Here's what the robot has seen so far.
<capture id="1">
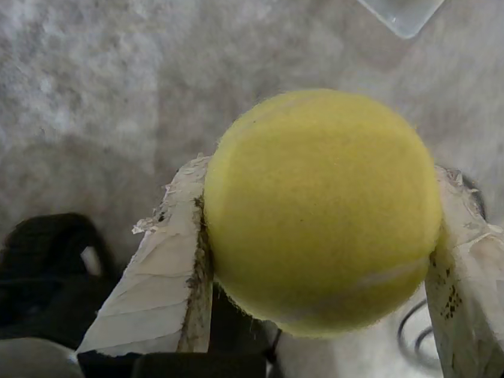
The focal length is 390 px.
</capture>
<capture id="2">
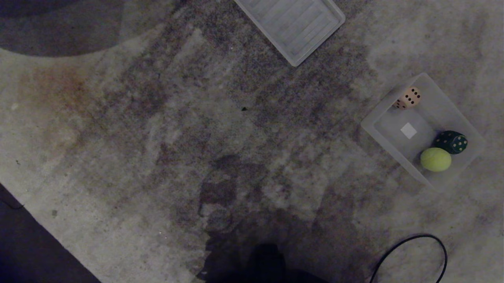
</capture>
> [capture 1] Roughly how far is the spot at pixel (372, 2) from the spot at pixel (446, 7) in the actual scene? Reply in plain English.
The direct distance between the spot at pixel (372, 2) and the spot at pixel (446, 7) works out to 81 mm.
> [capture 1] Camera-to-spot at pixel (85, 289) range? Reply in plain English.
Looking through the camera, the spot at pixel (85, 289) is about 369 mm away.
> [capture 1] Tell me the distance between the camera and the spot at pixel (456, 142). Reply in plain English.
The spot at pixel (456, 142) has a depth from the camera of 458 mm.
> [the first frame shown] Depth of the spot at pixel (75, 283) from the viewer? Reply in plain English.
The depth of the spot at pixel (75, 283) is 374 mm.
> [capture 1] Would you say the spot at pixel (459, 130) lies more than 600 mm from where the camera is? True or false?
False.
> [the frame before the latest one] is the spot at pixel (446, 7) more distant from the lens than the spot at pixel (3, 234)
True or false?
False.
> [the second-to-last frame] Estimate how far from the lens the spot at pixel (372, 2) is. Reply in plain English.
The camera is separated from the spot at pixel (372, 2) by 400 mm.
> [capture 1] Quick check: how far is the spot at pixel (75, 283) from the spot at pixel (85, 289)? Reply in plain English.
Measured point to point, the spot at pixel (75, 283) and the spot at pixel (85, 289) are 14 mm apart.
